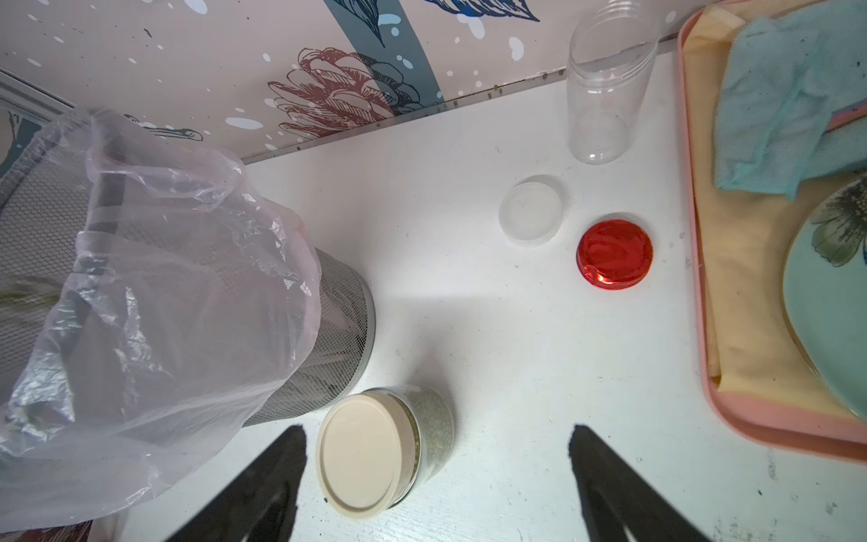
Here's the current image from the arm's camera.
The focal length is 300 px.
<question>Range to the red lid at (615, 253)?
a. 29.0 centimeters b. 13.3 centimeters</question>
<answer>a</answer>
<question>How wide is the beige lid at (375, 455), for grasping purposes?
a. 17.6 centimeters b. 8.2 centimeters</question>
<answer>b</answer>
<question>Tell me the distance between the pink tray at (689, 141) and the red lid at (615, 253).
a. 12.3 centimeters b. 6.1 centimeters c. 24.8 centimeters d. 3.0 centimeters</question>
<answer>a</answer>
